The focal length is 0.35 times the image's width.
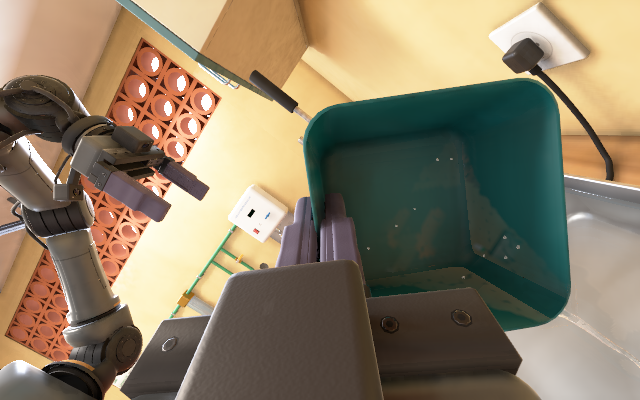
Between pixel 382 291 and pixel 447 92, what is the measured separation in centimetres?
13.4

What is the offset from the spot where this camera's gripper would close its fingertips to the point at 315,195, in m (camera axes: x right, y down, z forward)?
(-0.004, -0.011, -0.031)

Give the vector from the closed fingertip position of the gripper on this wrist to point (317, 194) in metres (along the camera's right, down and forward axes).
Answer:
(-0.003, -0.012, -0.020)

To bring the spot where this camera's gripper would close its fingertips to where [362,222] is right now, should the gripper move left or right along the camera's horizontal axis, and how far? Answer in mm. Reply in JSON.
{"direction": "right", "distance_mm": 32}

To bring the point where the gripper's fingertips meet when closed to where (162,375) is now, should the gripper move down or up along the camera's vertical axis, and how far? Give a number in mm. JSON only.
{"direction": "down", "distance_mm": 36}

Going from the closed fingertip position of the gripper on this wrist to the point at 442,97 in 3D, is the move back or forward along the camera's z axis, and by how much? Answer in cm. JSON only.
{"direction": "back", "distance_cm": 3.3}

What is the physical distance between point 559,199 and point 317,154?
134mm

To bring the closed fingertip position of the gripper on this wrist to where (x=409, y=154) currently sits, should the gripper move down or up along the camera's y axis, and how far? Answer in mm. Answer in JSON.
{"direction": "up", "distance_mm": 44}

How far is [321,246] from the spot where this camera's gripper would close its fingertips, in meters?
0.049

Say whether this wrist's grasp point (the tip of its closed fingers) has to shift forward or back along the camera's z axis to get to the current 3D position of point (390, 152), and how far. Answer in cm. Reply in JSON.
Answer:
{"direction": "forward", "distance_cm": 2.9}

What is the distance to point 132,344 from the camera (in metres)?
0.570

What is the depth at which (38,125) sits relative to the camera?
0.314m

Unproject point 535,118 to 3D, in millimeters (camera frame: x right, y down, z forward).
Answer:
(117, -44, 131)

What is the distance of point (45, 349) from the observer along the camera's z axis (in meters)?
2.282

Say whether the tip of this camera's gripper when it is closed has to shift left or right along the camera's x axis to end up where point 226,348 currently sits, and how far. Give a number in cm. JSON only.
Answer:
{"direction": "left", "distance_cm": 1.8}

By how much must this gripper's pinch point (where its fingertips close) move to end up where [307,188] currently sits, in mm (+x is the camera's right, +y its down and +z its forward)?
(-92, -91, 1587)

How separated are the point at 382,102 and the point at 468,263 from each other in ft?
0.486

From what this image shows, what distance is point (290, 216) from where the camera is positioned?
5.889ft

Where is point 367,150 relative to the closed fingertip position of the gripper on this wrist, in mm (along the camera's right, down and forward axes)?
(35, -47, 29)

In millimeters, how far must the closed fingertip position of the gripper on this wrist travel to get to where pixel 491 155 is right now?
120
